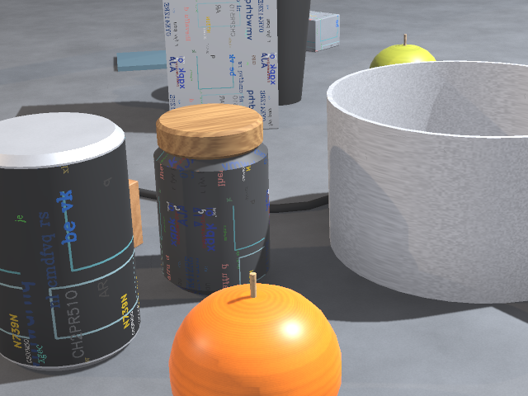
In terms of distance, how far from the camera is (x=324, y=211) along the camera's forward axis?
594mm

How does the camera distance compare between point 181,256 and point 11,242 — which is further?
point 181,256

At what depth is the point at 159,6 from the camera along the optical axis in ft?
4.58

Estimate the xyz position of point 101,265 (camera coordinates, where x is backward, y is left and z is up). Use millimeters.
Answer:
(-404, 76, -31)

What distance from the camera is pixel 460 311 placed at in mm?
463

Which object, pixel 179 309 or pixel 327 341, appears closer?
pixel 327 341

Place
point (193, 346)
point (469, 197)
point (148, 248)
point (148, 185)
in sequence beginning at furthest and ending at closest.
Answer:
1. point (148, 185)
2. point (148, 248)
3. point (469, 197)
4. point (193, 346)

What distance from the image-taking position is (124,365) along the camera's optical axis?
1.383ft

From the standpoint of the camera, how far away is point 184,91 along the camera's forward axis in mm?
751

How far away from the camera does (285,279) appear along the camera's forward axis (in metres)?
0.50

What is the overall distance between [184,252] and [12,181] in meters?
0.12

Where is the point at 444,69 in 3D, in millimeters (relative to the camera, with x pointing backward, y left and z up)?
(-589, -122, 87)

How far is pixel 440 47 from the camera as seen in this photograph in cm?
106.7

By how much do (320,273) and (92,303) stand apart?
0.15m

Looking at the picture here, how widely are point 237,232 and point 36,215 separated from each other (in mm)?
121

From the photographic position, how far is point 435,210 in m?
0.46

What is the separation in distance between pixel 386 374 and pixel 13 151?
19.9 centimetres
